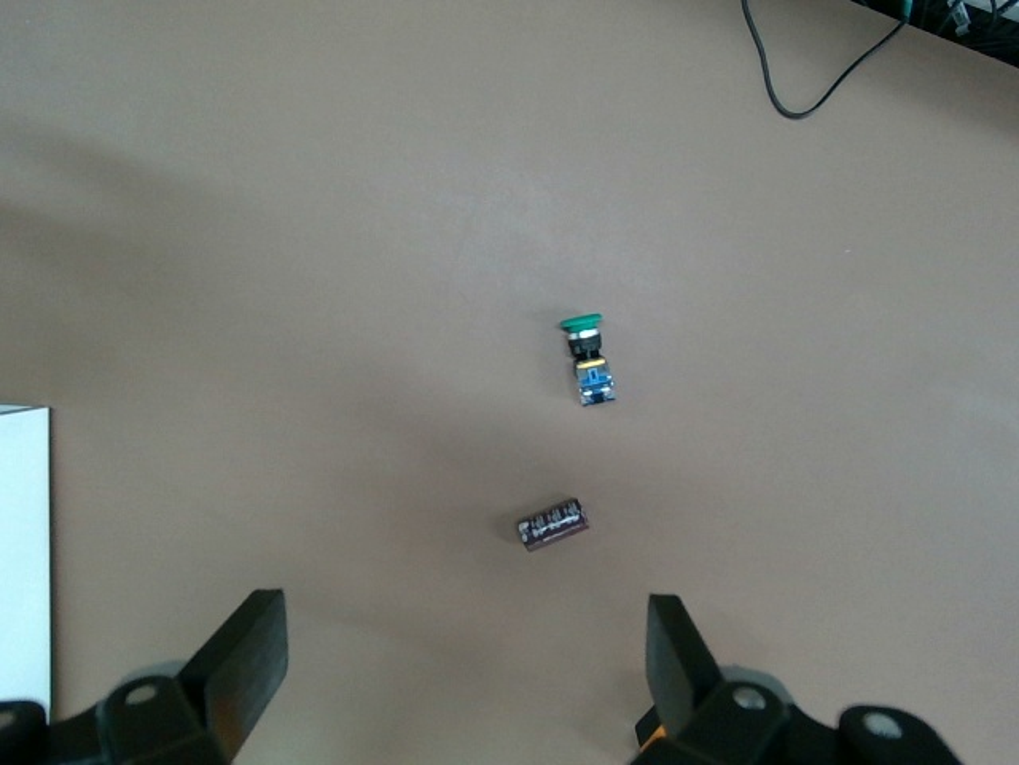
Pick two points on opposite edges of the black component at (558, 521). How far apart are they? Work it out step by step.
Physical span ≈ 6.3 cm
Edge pixels: (519, 537), (583, 512)
Span in the image = √((583 − 519)² + (537 − 512)²) = 69 px
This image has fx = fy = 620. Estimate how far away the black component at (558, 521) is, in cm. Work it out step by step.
Depth = focal length × physical span / span in the image = 620 × 6.3 / 69 = 56.6 cm
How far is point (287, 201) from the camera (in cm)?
56.2
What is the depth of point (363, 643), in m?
0.606
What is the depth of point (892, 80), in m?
0.540
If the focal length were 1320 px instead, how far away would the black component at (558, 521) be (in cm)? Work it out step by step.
Depth = focal length × physical span / span in the image = 1320 × 6.3 / 69 = 120.5 cm
